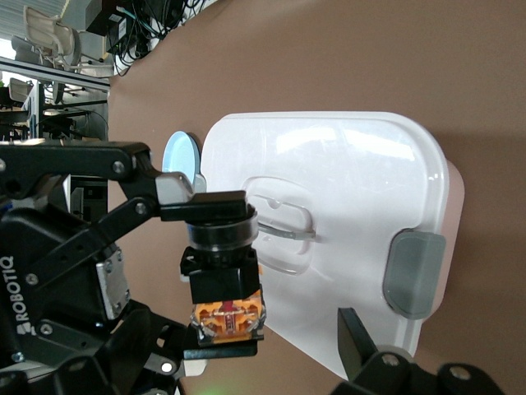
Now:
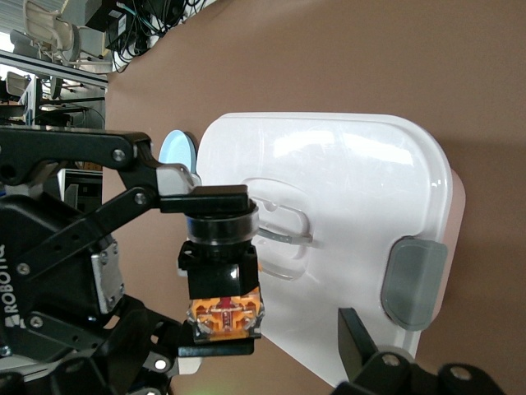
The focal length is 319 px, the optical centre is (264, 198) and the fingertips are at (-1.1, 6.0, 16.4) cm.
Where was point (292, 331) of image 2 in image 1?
[298, 326]
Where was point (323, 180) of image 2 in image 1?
[325, 176]
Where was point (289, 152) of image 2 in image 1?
[291, 150]
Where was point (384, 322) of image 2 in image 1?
[386, 313]
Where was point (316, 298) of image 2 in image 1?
[319, 292]
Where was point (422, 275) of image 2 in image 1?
[421, 266]
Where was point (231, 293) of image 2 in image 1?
[233, 297]
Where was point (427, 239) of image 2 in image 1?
[426, 231]
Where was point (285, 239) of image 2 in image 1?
[289, 235]
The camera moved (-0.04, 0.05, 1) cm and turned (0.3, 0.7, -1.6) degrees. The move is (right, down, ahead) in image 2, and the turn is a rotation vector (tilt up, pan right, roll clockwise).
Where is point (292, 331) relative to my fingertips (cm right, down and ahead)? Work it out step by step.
Same point in image 1: (298, 326)
Lens distortion: small
Corrected for the turn = (298, 326) rotated by (-0.3, -0.7, 1.6) degrees = (291, 329)
Parallax in y = 329 − 331 = -2 px, too small to triangulate
Depth ≈ 32.5 cm
Right of the camera = (x − centre x) × depth ÷ focal length = (292 − 264) × 32.5 ÷ 319 = 2.9 cm
Down from the camera = (y − centre y) × depth ÷ focal length = (331 − 198) × 32.5 ÷ 319 = 13.6 cm
Offset = (right, down, depth) − fingertips = (2.9, 13.6, 32.5) − (-1.1, 6.0, 16.4) = (4.0, 7.6, 16.1) cm
Would closing now pinch that exact spot? no
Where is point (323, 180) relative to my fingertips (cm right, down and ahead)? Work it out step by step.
Same point in image 1: (325, 176)
Lens distortion: small
Corrected for the turn = (325, 176) rotated by (-0.3, -0.7, 1.6) degrees = (322, 179)
Parallax in x = 322 − 323 = -1 px, too small to triangulate
Depth ≈ 29.6 cm
Right of the camera = (x − centre x) × depth ÷ focal length = (323 − 264) × 29.6 ÷ 319 = 5.5 cm
Down from the camera = (y − centre y) × depth ÷ focal length = (180 − 198) × 29.6 ÷ 319 = -1.7 cm
Offset = (right, down, depth) − fingertips = (5.5, -1.7, 29.6) − (-1.1, 6.0, 16.4) = (6.6, -7.7, 13.2) cm
Would closing now pinch that exact spot? no
